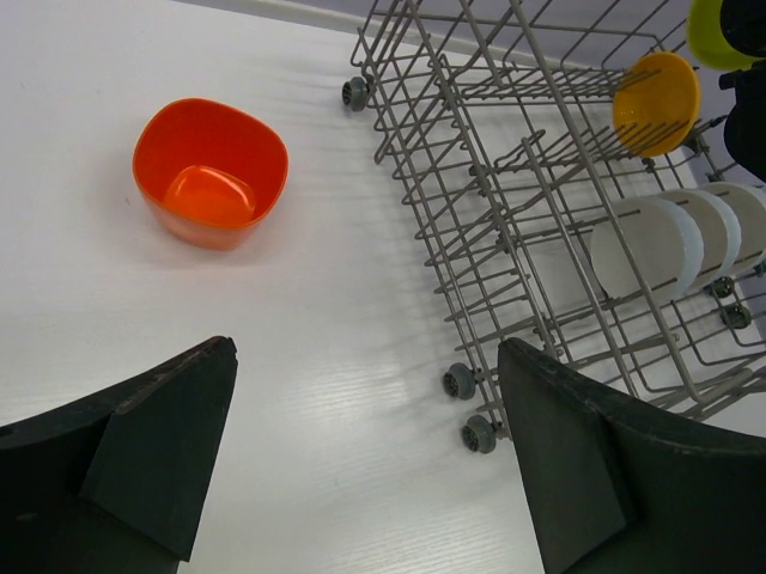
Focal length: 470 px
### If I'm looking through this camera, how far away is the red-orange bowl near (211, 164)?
43.2 cm

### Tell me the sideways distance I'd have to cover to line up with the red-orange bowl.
15.5 cm to the left

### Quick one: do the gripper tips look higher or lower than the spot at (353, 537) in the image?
higher

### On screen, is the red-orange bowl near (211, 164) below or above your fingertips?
above

